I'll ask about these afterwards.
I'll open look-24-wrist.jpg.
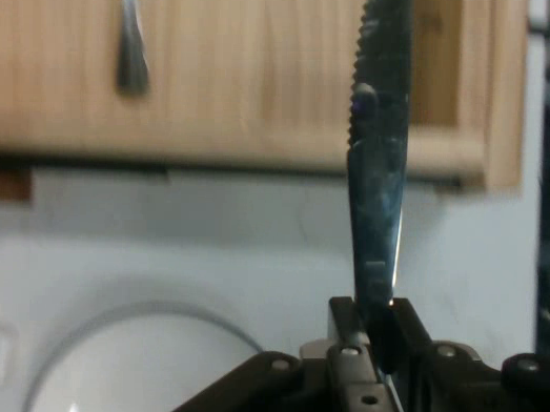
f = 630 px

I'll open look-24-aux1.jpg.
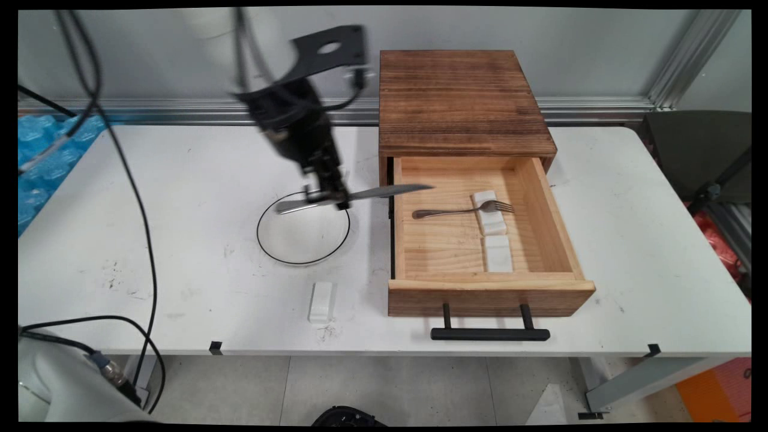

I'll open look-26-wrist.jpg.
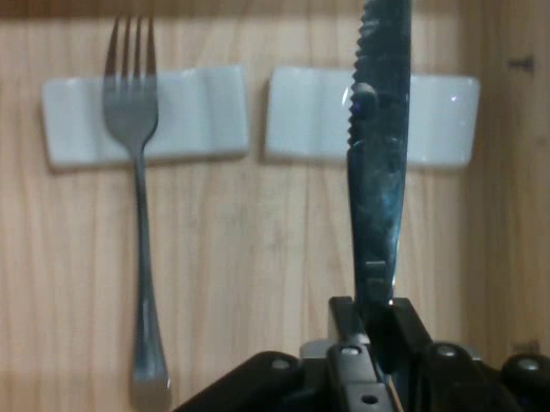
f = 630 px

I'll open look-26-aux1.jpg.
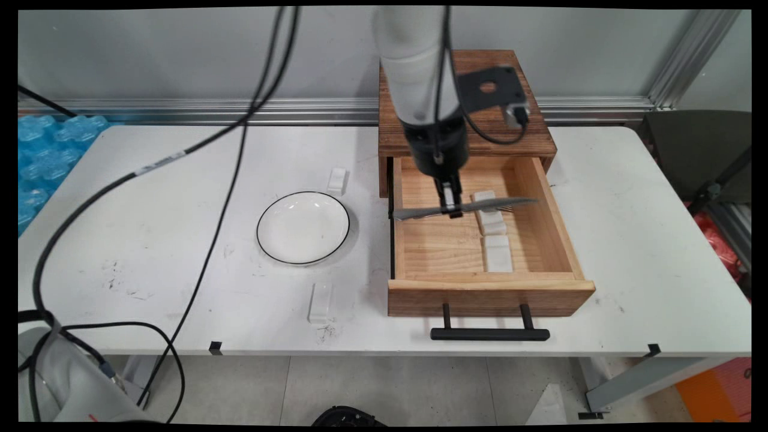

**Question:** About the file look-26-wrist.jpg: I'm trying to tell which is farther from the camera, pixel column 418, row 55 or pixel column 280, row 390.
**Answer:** Pixel column 418, row 55 is deeper.

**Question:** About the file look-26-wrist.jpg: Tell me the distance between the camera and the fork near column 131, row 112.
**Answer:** Somewhere near 0.329 m.

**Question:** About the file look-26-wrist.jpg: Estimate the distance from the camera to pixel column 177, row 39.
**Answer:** Approximately 0.352 m.

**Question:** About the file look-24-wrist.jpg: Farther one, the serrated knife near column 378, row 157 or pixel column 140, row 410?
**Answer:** Pixel column 140, row 410 lies farther out.

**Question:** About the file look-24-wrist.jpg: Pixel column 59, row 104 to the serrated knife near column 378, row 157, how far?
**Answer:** That's roughly 0.302 m.

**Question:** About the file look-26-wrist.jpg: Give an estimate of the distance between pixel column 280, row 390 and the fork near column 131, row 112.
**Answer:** Somewhere around 0.231 m.

